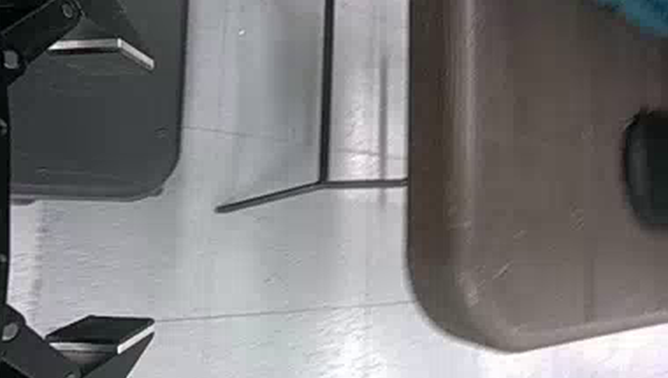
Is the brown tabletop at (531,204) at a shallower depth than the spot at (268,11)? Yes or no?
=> yes
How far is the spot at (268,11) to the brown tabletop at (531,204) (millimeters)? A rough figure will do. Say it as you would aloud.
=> nine hundred three millimetres
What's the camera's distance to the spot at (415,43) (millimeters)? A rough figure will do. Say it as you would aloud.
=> one hundred ninety-one millimetres
